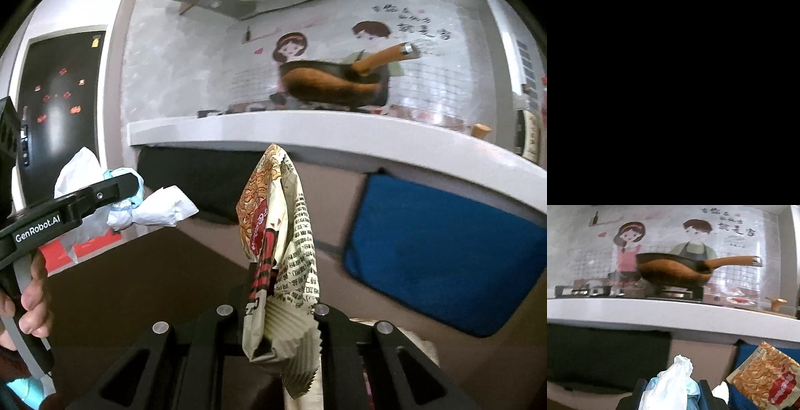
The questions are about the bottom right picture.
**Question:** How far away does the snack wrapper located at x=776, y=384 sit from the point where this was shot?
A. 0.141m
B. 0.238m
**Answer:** A

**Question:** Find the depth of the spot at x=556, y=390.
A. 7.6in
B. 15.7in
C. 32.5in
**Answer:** B

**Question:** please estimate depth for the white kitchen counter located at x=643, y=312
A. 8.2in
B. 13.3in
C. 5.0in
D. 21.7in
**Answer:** B

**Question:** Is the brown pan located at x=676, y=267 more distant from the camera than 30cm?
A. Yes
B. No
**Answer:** A

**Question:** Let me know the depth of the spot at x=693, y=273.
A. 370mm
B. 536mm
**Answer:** B

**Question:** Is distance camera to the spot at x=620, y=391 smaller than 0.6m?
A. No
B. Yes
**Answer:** B

